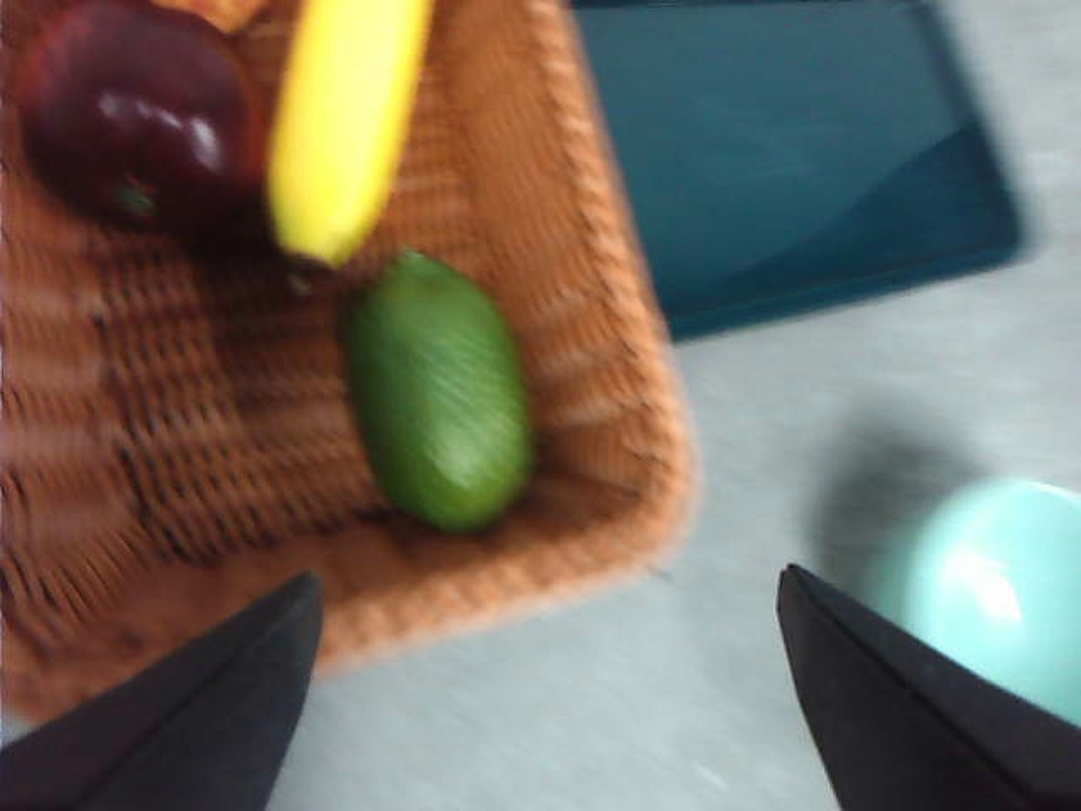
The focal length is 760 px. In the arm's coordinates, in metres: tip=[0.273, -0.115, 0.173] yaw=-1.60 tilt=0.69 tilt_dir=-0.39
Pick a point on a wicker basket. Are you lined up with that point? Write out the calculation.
Wicker basket: pixel (186, 468)
Where the gripper would land, going straight down: (461, 607)
Error right in the image ≈ -0.081 m
Error up in the image ≈ 0.045 m
Image right, in the arm's axes = (cos(yaw), sin(yaw)) = (cos(-1.60), sin(-1.60)) = (-0.029, -1.000)
Image up, in the arm's axes = (-sin(yaw), cos(yaw)) = (1.000, -0.029)
Move = error right × image right + error up × image up = -0.081 × (-0.029, -1.000) + 0.045 × (1.000, -0.029) = (0.047, 0.080) m
New position = tip + move = (0.273, -0.115) + (0.047, 0.080) = (0.320, -0.035) m
Distance to move = √(0.047² + 0.080²) = 0.093 m
Lined up (within 0.02 m)? 0.093 ≥ 0.02, so no
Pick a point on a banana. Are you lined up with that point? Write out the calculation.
Banana: pixel (350, 80)
Where the gripper would land, going straight down: (461, 607)
Error right in the image ≈ -0.040 m
Error up in the image ≈ 0.160 m
Image right, in the arm's axes = (cos(yaw), sin(yaw)) = (cos(-1.60), sin(-1.60)) = (-0.029, -1.000)
Image up, in the arm's axes = (-sin(yaw), cos(yaw)) = (1.000, -0.029)
Move = error right × image right + error up × image up = -0.040 × (-0.029, -1.000) + 0.160 × (1.000, -0.029) = (0.161, 0.035) m
New position = tip + move = (0.273, -0.115) + (0.161, 0.035) = (0.434, -0.080) m
Distance to move = √(0.161² + 0.035²) = 0.165 m
Lined up (within 0.02 m)? 0.165 ≥ 0.02, so no
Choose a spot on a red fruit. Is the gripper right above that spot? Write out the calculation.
Red fruit: pixel (144, 130)
Where the gripper would land, going straight down: (461, 607)
Error right in the image ≈ -0.093 m
Error up in the image ≈ 0.125 m
Image right, in the arm's axes = (cos(yaw), sin(yaw)) = (cos(-1.60), sin(-1.60)) = (-0.029, -1.000)
Image up, in the arm's axes = (-sin(yaw), cos(yaw)) = (1.000, -0.029)
Move = error right × image right + error up × image up = -0.093 × (-0.029, -1.000) + 0.125 × (1.000, -0.029) = (0.128, 0.089) m
New position = tip + move = (0.273, -0.115) + (0.128, 0.089) = (0.401, -0.026) m
Distance to move = √(0.128² + 0.089²) = 0.156 m
Lined up (within 0.02 m)? 0.156 ≥ 0.02, so no
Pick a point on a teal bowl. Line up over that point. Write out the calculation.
Teal bowl: pixel (982, 582)
Where the gripper would land, going straight down: (461, 607)
Error right in the image ≈ 0.243 m
Error up in the image ≈ 0.014 m
Image right, in the arm's axes = (cos(yaw), sin(yaw)) = (cos(-1.60), sin(-1.60)) = (-0.029, -1.000)
Image up, in the arm's axes = (-sin(yaw), cos(yaw)) = (1.000, -0.029)
Move = error right × image right + error up × image up = 0.243 × (-0.029, -1.000) + 0.014 × (1.000, -0.029) = (0.007, -0.243) m
New position = tip + move = (0.273, -0.115) + (0.007, -0.243) = (0.280, -0.358) m
Distance to move = √(0.007² + (-0.243)²) = 0.243 m
Lined up before the move (within 0.02 m)? 0.243 ≥ 0.02, so no
